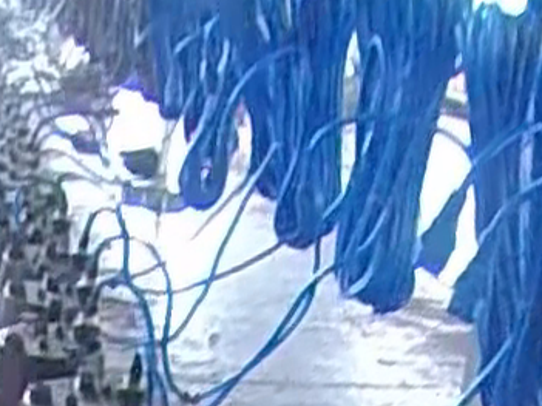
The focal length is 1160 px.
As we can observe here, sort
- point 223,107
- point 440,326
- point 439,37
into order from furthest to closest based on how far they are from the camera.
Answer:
point 440,326 > point 223,107 > point 439,37

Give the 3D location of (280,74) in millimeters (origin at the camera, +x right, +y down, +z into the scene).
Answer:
(12, -169, 1531)

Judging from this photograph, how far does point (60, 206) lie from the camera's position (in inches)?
62.81

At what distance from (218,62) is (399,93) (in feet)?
1.945

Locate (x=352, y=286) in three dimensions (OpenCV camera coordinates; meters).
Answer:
(0.084, 0.086, 1.197)

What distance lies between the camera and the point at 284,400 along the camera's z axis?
1.781 metres

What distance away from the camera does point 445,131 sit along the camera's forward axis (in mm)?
1165

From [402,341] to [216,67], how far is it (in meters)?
0.711

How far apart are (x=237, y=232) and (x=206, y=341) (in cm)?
20.7

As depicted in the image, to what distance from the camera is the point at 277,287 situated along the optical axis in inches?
76.66

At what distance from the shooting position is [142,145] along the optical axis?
2889 mm

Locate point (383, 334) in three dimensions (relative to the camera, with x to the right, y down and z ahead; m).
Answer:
(0.208, 0.242, 2.149)

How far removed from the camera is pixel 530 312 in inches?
36.64

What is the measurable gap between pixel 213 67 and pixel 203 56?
0.023 meters

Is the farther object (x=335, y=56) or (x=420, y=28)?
(x=335, y=56)

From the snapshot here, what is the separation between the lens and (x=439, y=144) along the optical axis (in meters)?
1.180

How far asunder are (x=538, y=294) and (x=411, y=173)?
29.6cm

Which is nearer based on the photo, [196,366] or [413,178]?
[413,178]

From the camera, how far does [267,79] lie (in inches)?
61.23

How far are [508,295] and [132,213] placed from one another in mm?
1720

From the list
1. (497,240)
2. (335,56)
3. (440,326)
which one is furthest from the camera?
(440,326)

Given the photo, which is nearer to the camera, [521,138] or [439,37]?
[521,138]

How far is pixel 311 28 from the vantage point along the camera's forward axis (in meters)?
1.510
